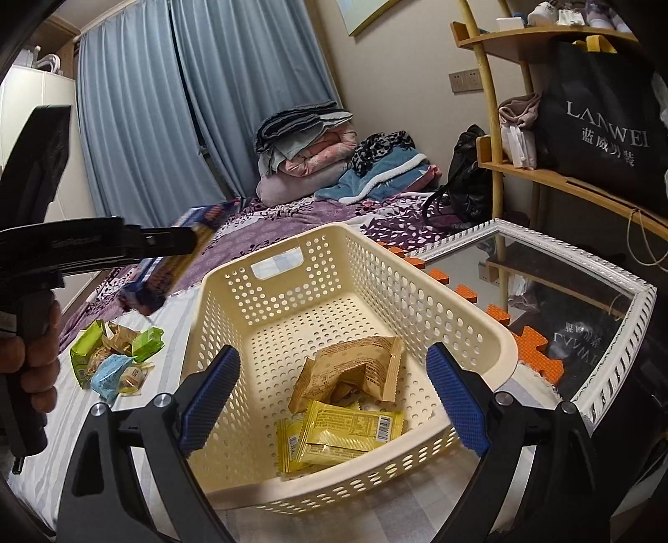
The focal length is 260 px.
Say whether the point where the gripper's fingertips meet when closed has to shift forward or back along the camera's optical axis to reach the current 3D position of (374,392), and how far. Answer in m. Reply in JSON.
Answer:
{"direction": "forward", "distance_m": 0.051}

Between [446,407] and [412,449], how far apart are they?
0.022 meters

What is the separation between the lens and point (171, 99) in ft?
3.596

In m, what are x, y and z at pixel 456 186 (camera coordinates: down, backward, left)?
(-0.276, -0.704, -0.383)

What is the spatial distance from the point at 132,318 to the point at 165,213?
3.256 feet

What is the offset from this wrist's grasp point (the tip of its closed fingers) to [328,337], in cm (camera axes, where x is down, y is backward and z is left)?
(3.8, -17.2, 0.7)

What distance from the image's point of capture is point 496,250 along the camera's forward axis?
0.403m

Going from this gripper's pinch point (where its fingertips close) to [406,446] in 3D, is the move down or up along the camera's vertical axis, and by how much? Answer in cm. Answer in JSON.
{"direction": "down", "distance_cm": 3.1}

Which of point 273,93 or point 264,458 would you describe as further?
point 273,93

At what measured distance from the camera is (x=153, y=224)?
135.1 cm

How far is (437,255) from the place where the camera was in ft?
1.449

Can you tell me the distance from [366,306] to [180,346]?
30.6 centimetres

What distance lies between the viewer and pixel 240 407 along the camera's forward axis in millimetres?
202

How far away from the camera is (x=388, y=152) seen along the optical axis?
1.144 meters

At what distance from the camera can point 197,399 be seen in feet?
0.228

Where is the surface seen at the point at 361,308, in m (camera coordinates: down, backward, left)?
(0.043, -0.333, -0.037)

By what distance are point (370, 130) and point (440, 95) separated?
0.671m

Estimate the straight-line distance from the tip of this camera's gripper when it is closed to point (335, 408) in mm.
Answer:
87

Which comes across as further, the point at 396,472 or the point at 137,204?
the point at 137,204

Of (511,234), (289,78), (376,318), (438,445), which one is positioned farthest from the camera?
(289,78)

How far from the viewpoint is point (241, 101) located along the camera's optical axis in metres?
1.374

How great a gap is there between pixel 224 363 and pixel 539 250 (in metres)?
0.503

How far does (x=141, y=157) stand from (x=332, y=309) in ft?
5.531

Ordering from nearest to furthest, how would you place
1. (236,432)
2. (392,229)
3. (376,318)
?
(236,432) → (376,318) → (392,229)

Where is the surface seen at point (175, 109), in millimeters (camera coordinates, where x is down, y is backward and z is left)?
(-1045, -1138, 998)

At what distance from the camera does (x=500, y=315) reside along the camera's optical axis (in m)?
0.254

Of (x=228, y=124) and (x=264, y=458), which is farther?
(x=228, y=124)
